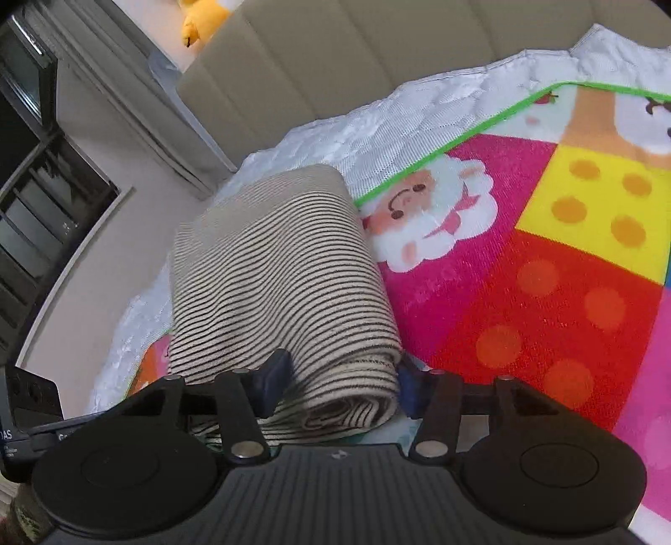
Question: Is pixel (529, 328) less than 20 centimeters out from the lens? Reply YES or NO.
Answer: YES.

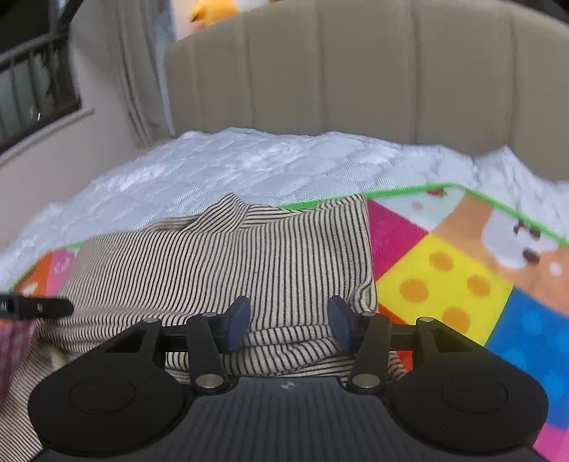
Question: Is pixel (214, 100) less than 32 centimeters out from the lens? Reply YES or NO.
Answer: NO.

